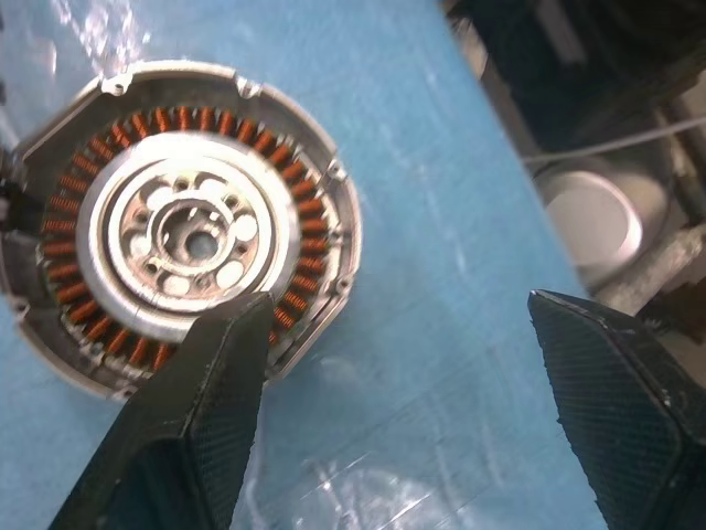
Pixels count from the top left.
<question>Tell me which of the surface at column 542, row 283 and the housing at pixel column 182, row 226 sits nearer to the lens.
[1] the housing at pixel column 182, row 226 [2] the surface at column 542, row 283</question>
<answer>[1] the housing at pixel column 182, row 226</answer>
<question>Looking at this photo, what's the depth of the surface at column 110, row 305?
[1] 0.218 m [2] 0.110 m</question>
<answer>[2] 0.110 m</answer>
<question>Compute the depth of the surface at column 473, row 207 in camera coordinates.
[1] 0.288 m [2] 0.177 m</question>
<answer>[2] 0.177 m</answer>
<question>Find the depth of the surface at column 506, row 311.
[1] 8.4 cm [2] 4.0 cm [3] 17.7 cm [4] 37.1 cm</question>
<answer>[3] 17.7 cm</answer>
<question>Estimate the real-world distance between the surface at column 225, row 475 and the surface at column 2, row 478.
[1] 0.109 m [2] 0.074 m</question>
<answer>[1] 0.109 m</answer>
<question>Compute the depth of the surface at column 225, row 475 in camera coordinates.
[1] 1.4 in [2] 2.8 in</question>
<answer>[2] 2.8 in</answer>
